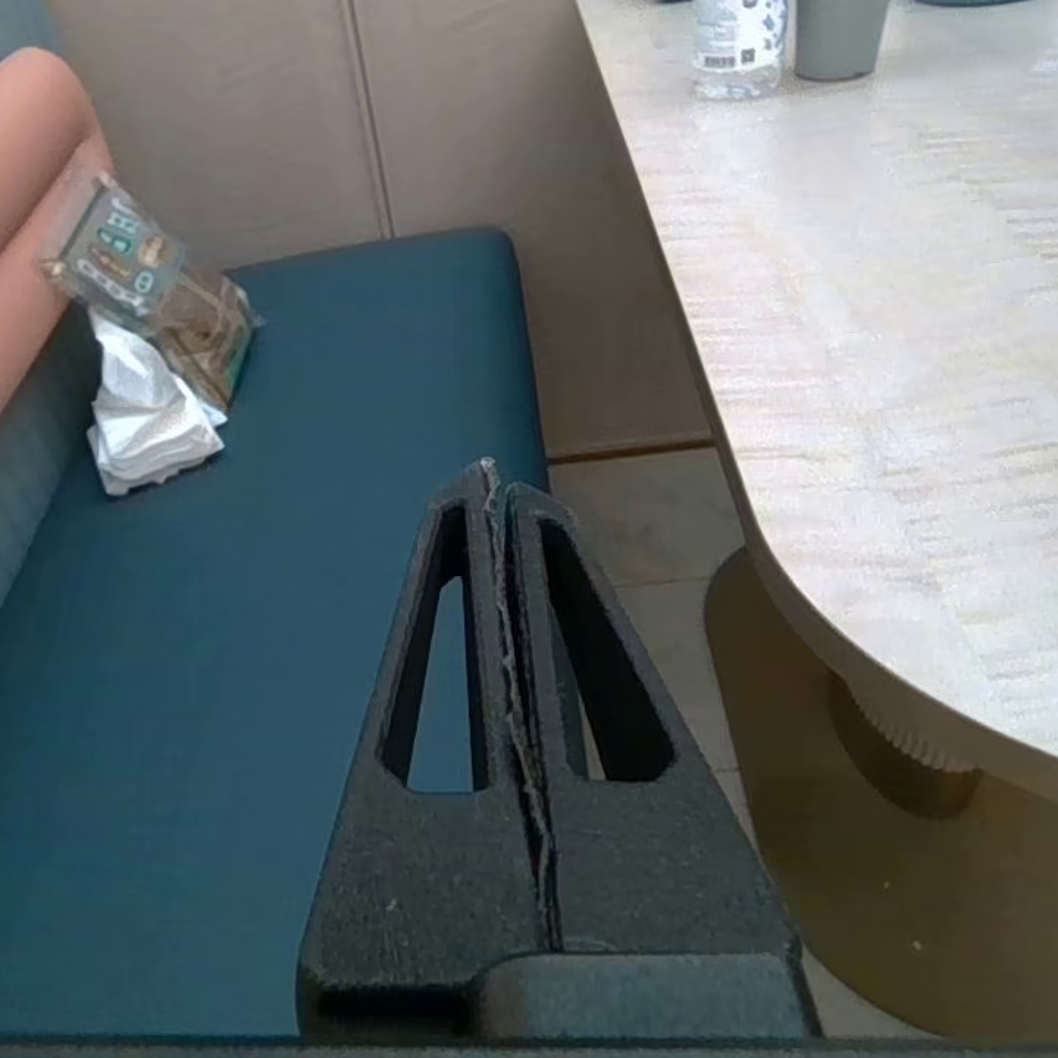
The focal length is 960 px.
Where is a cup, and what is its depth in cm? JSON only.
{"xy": [848, 60], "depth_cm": 77.7}
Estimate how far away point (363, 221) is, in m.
1.567
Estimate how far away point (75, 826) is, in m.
0.730
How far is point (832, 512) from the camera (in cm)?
38.9
